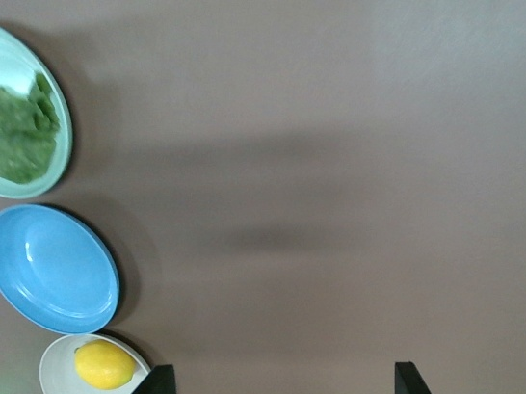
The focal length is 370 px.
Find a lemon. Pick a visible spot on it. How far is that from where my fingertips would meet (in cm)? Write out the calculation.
Where the fingertips would meet: at (286, 368), depth: about 16.4 cm
Lemon: at (103, 364), depth: about 51.1 cm
Ahead = object depth - fingertip depth = 51.1 - 16.4 = 34.7 cm
Right of the fingertips: about -27.6 cm
Down from the fingertips: about 12.3 cm
Straight-line distance = sqrt(ahead^2 + right^2 + down^2) = sqrt(34.7^2 + (-27.6)^2 + 12.3^2) = 46.0 cm
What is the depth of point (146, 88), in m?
0.409
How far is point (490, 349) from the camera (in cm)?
44.2
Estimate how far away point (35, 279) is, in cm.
53.9
